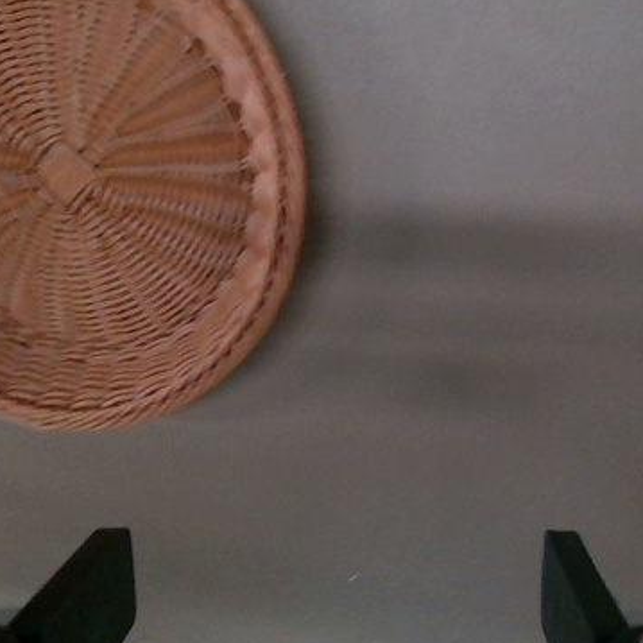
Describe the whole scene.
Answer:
A round, orange-brown woven wicker item is at the upper left on a plain grey surface. Soft shadows fall across the surface, and dark gripper fingers show at the bottom corners.
how far forward along the approach axis is the basket near [51, 167] relative to the finger tips
Use m.
Answer:
0.262 m
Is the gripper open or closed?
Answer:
It is open.
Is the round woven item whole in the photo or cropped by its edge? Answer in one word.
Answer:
Cropped
